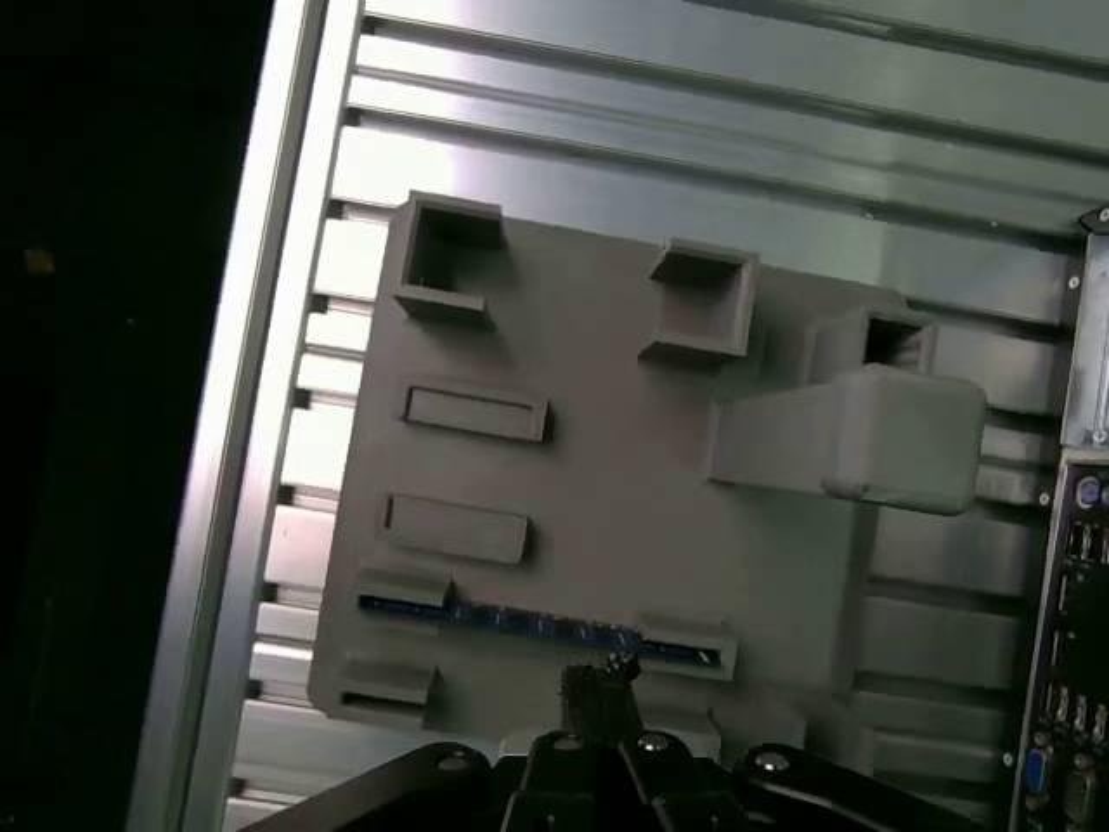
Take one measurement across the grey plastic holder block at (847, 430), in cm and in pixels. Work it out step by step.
Real span ≈ 2.7 cm
Opposite edges: (837, 497), (856, 370)
Span in the image = √((856 - 837)² + (497 - 370)²) = 128 px
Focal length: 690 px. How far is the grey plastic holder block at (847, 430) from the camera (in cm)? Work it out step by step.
Distance from the camera = focal length · real span / span in the image = 690 · 2.7 / 128 = 14.6 cm
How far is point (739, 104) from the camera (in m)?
0.290
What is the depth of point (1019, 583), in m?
0.290
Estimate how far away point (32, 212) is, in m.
1.029
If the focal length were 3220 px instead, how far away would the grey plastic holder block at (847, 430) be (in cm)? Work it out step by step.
Distance from the camera = focal length · real span / span in the image = 3220 · 2.7 / 128 = 67.9 cm
